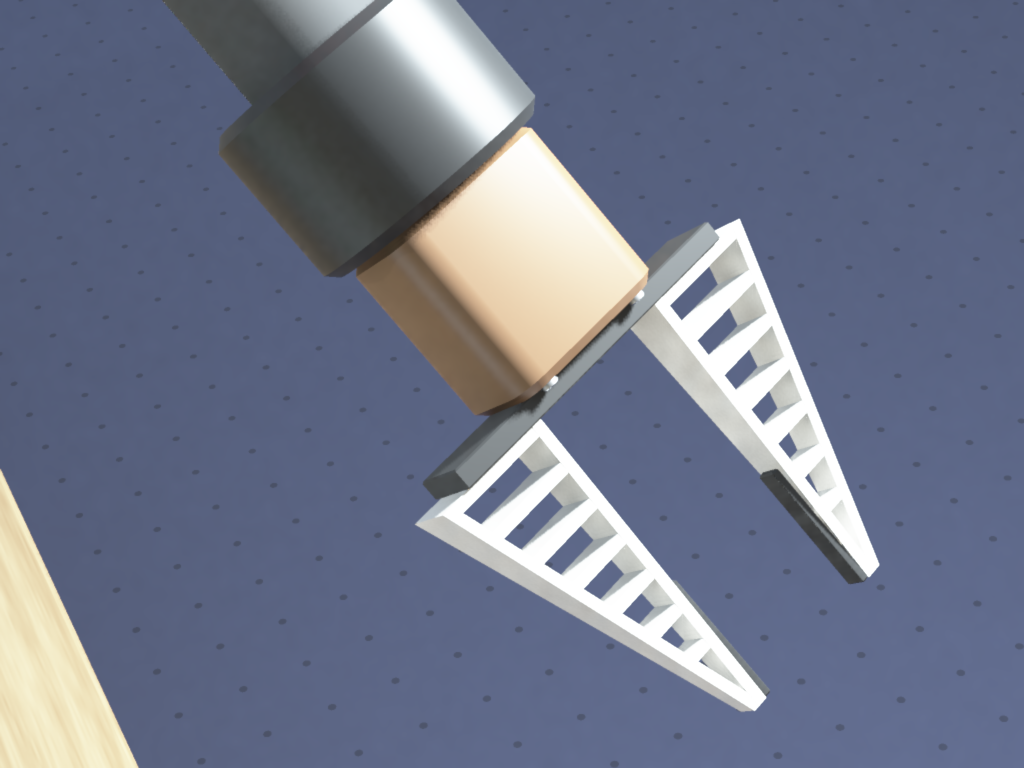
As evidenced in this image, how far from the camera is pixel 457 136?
0.493 metres

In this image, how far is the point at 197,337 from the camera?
1938 millimetres

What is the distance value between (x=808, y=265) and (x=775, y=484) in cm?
140.9

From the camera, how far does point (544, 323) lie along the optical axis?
512 millimetres

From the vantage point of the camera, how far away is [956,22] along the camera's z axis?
2256 mm

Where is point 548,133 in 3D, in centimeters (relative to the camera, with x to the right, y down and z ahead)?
(3.7, -25.7, 215.7)

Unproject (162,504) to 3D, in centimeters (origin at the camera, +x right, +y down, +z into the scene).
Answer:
(-29.2, 10.1, 175.9)

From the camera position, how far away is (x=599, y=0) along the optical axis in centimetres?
236.5

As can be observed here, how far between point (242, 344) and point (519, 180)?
1.428 meters

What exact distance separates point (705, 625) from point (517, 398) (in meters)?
0.077

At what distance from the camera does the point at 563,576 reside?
0.526m

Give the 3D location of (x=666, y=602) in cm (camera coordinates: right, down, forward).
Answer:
(3.9, 5.5, 53.1)

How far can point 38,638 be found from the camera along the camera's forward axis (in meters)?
0.732

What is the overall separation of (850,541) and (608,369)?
1.293 meters

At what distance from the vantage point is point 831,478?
0.555m

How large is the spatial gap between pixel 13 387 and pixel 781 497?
57.01 inches

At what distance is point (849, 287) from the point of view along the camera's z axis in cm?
190.7

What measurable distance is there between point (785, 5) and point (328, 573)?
38.07 inches
